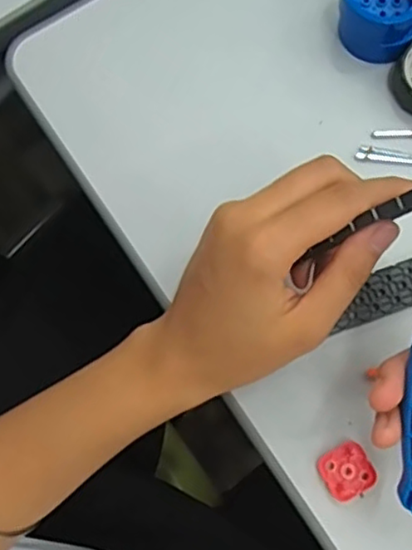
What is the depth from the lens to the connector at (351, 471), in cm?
33.1
